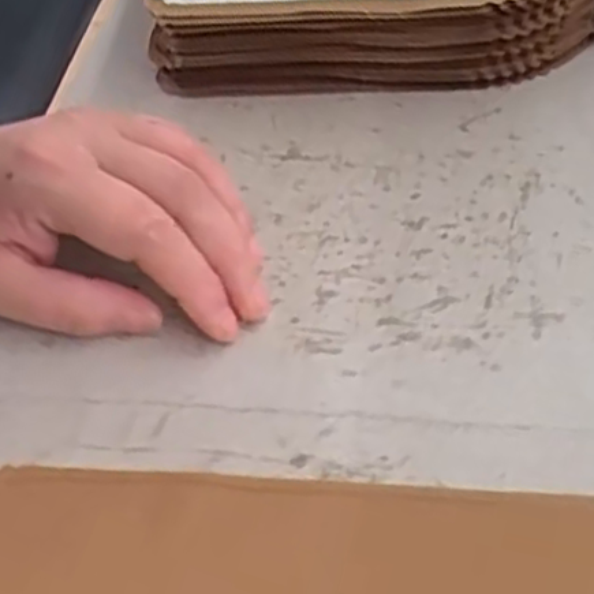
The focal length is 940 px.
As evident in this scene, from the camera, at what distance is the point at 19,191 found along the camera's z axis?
1.020 ft

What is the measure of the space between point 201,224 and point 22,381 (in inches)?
3.17

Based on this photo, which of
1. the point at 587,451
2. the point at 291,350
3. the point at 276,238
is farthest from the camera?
the point at 276,238

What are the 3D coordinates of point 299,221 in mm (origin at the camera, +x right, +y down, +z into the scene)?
(1, -29, 360)

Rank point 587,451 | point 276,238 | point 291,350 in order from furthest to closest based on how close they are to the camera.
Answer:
1. point 276,238
2. point 291,350
3. point 587,451

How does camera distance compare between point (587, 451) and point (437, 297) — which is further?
point (437, 297)

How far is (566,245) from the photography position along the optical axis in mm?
341

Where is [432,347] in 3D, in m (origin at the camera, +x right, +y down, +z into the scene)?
(0.046, 0.017, 0.318)

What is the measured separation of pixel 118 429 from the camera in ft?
1.004

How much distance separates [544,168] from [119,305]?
6.80 inches

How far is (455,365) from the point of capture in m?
0.312

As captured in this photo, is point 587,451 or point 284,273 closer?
point 587,451

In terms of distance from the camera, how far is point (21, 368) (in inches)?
12.84

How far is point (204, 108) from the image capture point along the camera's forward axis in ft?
1.341

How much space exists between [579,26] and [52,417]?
273 millimetres

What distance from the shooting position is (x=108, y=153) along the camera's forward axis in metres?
0.321

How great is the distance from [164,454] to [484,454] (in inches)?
3.90

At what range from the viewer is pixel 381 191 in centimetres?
36.7

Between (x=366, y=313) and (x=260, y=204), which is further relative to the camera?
(x=260, y=204)

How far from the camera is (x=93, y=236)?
30.9 cm

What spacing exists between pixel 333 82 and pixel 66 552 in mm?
228

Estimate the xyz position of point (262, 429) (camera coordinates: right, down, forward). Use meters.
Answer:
(-0.011, 0.042, 0.300)

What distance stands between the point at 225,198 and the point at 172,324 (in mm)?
48
